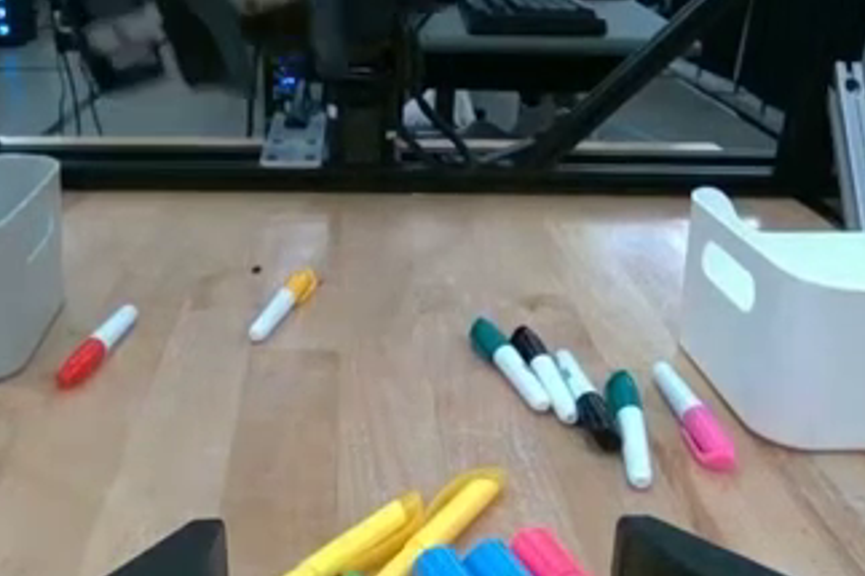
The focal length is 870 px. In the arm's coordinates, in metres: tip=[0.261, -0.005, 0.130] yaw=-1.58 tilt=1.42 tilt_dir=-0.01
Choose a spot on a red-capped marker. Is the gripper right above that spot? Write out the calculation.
Red-capped marker: at (95, 346)
Where the gripper would land: below the image
Gap right in the image ≈ -0.135 m
Gap up in the image ≈ 0.327 m
Image right, in the arm's axes = (cos(yaw), sin(yaw)) = (cos(-1.58), sin(-1.58)) = (-0.009, -1.000)
Image up, in the arm's axes = (-sin(yaw), cos(yaw)) = (1.000, -0.009)
Move = gap right × image right + gap up × image up = -0.135 × (-0.009, -1.000) + 0.327 × (1.000, -0.009) = (0.328, 0.132) m
Target = tip + move = (0.261, -0.005) + (0.328, 0.132) = (0.589, 0.127) m
Distance to move = √(0.328² + 0.132²) = 0.354 m
Lined up (within 0.02 m)? 0.354 ≥ 0.02, so no
